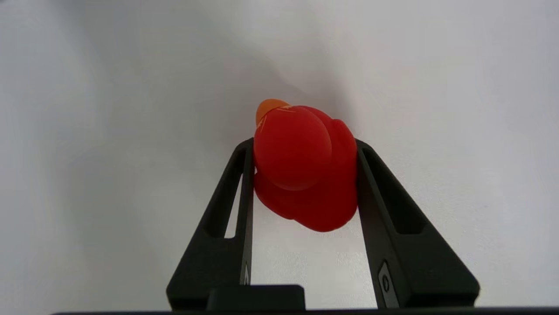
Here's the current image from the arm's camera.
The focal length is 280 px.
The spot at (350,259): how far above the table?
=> 0 mm
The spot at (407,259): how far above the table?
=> 79 mm
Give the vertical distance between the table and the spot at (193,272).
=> 81 mm
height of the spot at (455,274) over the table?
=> 82 mm
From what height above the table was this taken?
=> 145 mm
